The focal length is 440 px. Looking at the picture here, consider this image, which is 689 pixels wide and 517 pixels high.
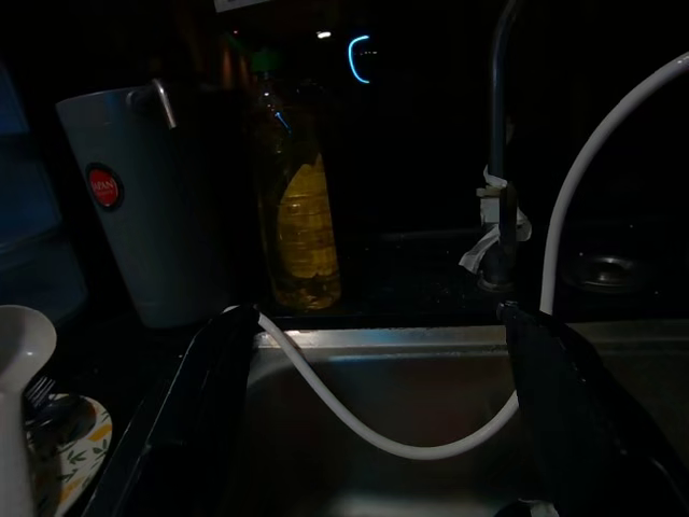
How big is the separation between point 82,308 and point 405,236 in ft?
1.284

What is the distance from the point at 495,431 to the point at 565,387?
1.145ft

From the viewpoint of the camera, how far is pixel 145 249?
0.422m

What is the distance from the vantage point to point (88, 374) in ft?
1.273

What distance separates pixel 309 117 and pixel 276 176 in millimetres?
66

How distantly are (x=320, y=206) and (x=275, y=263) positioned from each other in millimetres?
88

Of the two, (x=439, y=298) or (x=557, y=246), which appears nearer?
(x=557, y=246)

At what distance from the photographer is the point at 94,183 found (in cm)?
40.6

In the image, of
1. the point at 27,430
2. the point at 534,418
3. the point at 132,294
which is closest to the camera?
the point at 534,418

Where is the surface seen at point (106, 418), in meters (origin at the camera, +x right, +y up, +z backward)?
(-0.173, -0.124, -0.313)

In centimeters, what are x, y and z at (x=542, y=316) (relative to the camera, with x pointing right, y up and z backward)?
(4.3, -1.5, -9.4)

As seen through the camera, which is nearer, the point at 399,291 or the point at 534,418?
the point at 534,418

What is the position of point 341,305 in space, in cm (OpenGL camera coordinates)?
(-0.2, -6.1, -46.4)

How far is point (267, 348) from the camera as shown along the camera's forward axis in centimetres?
43.7

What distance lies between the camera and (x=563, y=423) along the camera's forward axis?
78 mm

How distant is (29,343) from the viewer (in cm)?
39.1

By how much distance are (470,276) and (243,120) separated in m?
0.285

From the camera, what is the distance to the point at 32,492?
0.255 meters

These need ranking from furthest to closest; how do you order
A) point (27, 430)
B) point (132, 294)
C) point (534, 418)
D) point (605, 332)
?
point (132, 294) > point (605, 332) > point (27, 430) > point (534, 418)

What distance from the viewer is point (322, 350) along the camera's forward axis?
1.415 feet

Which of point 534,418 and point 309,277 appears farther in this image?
point 309,277

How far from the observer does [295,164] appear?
16.71 inches

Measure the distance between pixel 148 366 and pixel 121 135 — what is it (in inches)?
8.25
